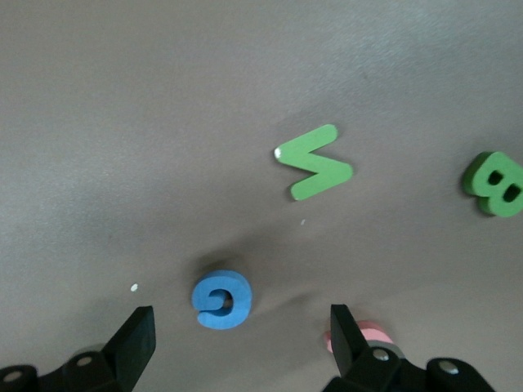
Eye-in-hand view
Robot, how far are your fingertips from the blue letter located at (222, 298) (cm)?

1.4 centimeters.

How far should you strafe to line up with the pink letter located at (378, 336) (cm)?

7.3 centimeters right.

